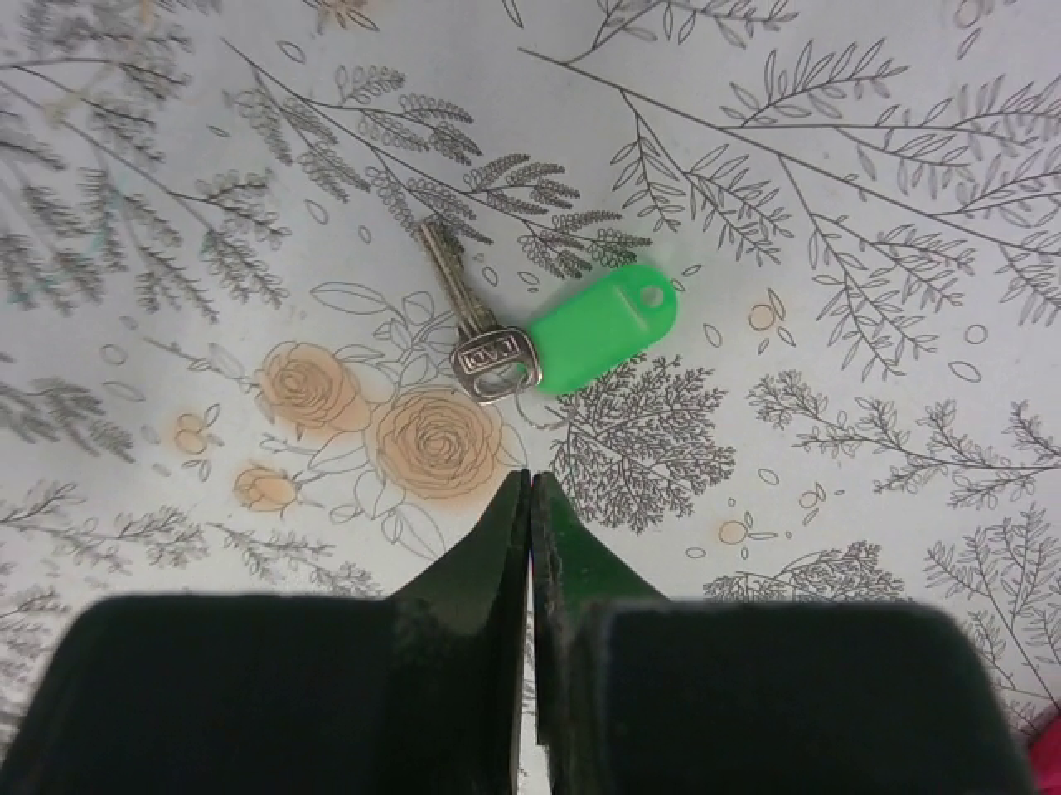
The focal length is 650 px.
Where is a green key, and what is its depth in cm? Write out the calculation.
Location: (624, 313)
Opposite edges: (540, 363), (671, 285)
Size in pixels = √((671 − 540)² + (363 − 285)²) = 152 px
True size ≈ 4.1 cm
Distance = focal length × true size ÷ size in pixels = 650 × 4.1 ÷ 152 = 17.5 cm
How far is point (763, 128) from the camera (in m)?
0.159
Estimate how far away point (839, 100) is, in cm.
15.7
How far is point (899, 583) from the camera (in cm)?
21.9
